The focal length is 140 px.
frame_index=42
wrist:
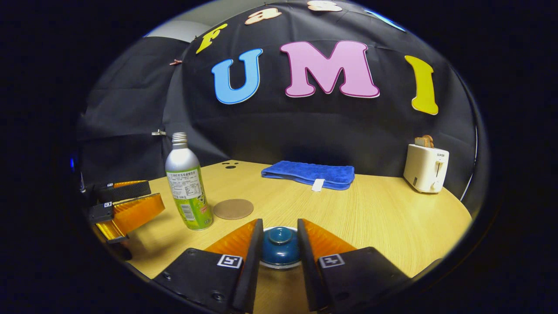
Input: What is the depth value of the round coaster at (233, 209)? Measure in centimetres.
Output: 29.6 cm from the camera.
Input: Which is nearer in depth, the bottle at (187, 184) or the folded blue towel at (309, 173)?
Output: Going with the bottle.
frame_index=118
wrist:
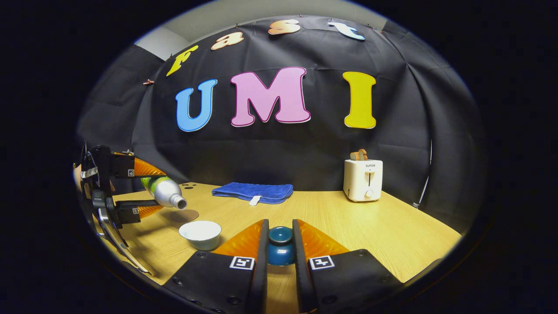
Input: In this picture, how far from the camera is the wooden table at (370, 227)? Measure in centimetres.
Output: Approximately 24.7 cm.
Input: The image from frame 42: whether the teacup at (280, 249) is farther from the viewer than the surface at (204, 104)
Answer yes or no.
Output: no
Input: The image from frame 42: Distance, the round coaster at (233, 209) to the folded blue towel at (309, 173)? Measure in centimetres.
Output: Roughly 34.4 cm.
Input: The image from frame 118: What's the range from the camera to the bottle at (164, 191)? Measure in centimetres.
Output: Its depth is about 21.4 cm.
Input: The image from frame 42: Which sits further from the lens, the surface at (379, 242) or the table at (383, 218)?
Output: The table at (383, 218) is deeper.
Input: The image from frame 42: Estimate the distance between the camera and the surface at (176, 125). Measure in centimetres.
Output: 74.3 cm or so.
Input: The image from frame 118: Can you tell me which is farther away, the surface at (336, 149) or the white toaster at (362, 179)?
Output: I'd go with the surface at (336, 149).
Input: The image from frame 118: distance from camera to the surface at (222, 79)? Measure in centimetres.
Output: Estimated at 60.0 cm.
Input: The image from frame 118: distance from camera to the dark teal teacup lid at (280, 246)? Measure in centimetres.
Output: Close to 10.0 cm.
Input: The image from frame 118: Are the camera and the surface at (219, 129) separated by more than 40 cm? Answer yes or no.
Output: yes
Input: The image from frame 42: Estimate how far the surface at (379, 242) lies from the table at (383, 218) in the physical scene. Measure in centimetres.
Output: I get 8.8 cm.
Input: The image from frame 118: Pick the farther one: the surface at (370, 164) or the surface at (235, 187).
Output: the surface at (235, 187)
